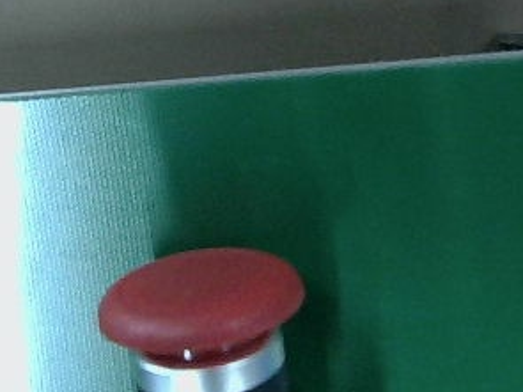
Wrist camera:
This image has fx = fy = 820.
1. What's the physical length of the red button? Report lengths in millimeters. Leave out the unit.
38
2. what depth is the red button at
Report lengths in millimeters. Leave out the unit.
153
